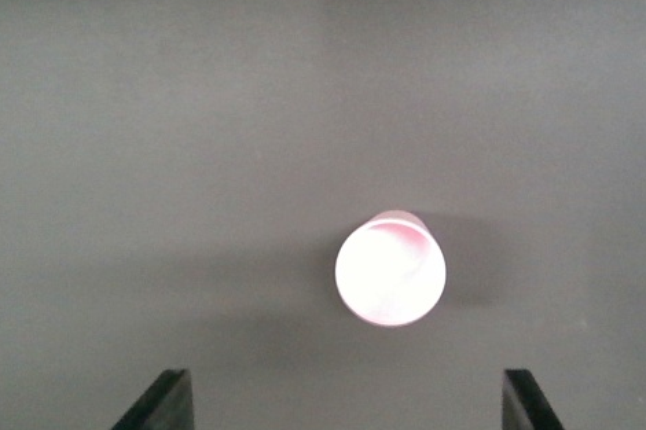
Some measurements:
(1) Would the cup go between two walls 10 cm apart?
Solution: Yes
